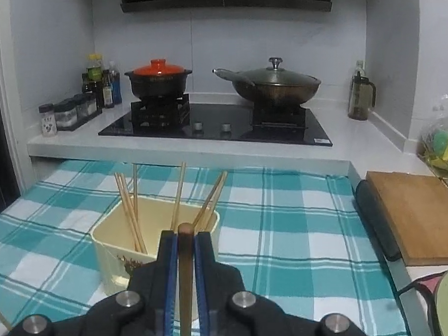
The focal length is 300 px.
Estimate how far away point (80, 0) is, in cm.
117.2
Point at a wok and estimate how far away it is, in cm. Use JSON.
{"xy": [274, 86], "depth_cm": 87.8}
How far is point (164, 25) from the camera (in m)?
1.261
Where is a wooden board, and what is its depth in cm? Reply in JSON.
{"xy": [433, 228], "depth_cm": 39.8}
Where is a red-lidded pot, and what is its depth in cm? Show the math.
Pixel: (159, 79)
Edge pixels: (130, 80), (186, 77)
Size in pixels = √((186 - 130)² + (80 - 77)²) = 56 px
Actual size ≈ 20.2 cm
Distance from the camera = focal length × actual size / size in pixels = 300 × 20.2 / 56 = 108.2 cm
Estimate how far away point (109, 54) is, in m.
1.368
